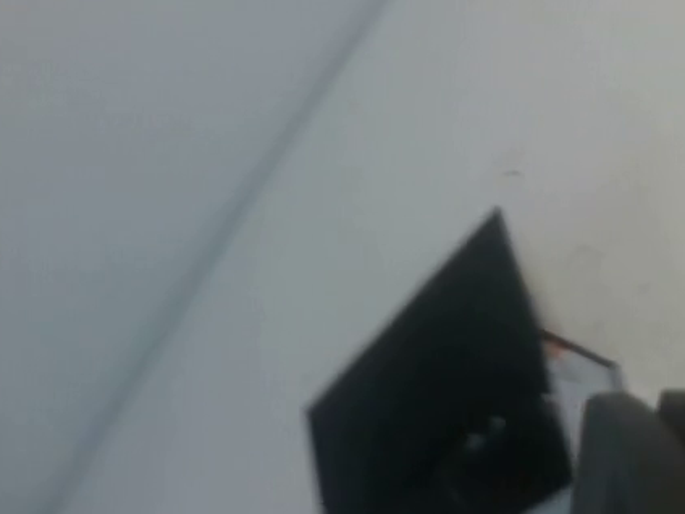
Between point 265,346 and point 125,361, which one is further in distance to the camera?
point 125,361

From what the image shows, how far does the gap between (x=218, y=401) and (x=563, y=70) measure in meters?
0.34

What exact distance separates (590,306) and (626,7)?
162mm

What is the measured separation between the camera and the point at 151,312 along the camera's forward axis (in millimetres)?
881

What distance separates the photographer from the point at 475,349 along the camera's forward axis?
0.39 m

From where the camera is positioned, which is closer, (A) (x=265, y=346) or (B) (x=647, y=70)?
(B) (x=647, y=70)

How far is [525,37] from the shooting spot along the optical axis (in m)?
0.55

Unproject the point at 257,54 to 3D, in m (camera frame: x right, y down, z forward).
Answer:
(-0.067, -0.160, 0.779)

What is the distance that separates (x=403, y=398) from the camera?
1.380 feet

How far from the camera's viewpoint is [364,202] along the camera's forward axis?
2.076 feet

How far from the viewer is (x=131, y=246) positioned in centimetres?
84.1

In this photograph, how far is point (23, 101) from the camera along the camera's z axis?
74.6 cm

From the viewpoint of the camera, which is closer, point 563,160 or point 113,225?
point 563,160

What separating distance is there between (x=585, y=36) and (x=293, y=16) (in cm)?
32.2

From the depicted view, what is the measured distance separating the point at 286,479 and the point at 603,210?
9.68 inches

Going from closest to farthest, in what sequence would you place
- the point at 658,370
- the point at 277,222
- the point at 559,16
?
the point at 658,370
the point at 559,16
the point at 277,222

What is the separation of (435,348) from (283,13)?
1.391 feet

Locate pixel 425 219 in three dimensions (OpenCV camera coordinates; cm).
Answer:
(4.6, -2.1, 55.2)

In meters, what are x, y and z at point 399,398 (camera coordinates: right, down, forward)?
(0.025, 0.061, 0.423)

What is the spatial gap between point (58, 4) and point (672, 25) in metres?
0.45

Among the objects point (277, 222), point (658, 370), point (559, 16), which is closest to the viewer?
point (658, 370)

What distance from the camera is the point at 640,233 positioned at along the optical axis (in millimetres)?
397

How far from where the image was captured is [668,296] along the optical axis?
368 millimetres
